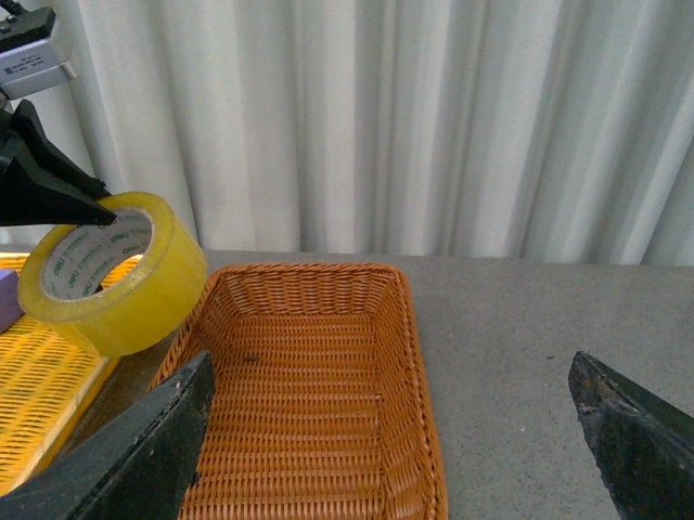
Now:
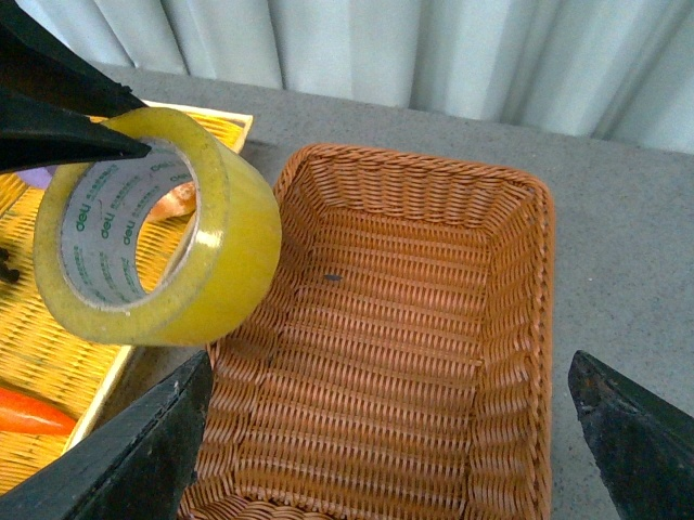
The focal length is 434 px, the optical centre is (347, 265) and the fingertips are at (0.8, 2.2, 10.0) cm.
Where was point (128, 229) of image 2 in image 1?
[87, 287]
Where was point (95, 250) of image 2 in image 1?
[64, 291]
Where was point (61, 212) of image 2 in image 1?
[44, 260]
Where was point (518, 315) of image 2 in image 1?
[399, 359]
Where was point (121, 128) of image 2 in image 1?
[99, 203]
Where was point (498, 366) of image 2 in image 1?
[391, 395]
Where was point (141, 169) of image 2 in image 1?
[104, 239]
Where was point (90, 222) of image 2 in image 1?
[63, 272]
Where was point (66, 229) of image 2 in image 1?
[47, 270]
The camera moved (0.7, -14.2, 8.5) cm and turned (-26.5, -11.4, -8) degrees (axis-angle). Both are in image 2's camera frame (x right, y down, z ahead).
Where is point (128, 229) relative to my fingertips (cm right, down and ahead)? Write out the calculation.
Same point in image 1: (87, 287)
Lens distortion: small
Corrected for the turn = (87, 287) rotated by (26.5, 11.4, 8) degrees = (188, 51)
Disparity in y = 51 - 229 = -178 px
Pixels from centre = 51 - 265 = -214 px
Depth = (focal length × move down - pixels from centre × move ahead) / disparity = (434 × (-14.2) - (-214) × 8.5) / (-178) = (-6162.8 - (-1819)) / (-178) = -4343.8 / (-178) = 24.4 cm
Right of the camera = (x - centre x) × depth / focal length = (128 - 347) × 24.4 / 434 = -12.3 cm
Down from the camera = (y - centre y) × depth / focal length = (229 - 265) × 24.4 / 434 = -2.0 cm
From the fingertips = (right, down, depth) - fingertips = (-12.3, -2.0, 24.4) - (0.8, 2.2, 10.0) = (-13.1, -4.2, 14.4) cm
Would the fingertips close on that exact spot? no
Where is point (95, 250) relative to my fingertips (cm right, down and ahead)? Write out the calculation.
Same point in image 1: (64, 291)
Lens distortion: small
Corrected for the turn = (64, 291) rotated by (26.5, 11.4, 8) degrees = (167, 53)
Disparity in y = 53 - 250 = -197 px
Pixels from centre = 53 - 265 = -212 px
Depth = (focal length × move down - pixels from centre × move ahead) / disparity = (434 × (-14.2) - (-212) × 8.5) / (-197) = (-6162.8 - (-1802)) / (-197) = -4360.8 / (-197) = 22.1 cm
Right of the camera ≈ -13.0 cm
Down from the camera ≈ -0.7 cm
From the fingertips = (right, down, depth) - fingertips = (-13.0, -0.7, 22.1) - (0.8, 2.2, 10.0) = (-13.8, -2.9, 12.1) cm
Would the fingertips close on that exact spot? no
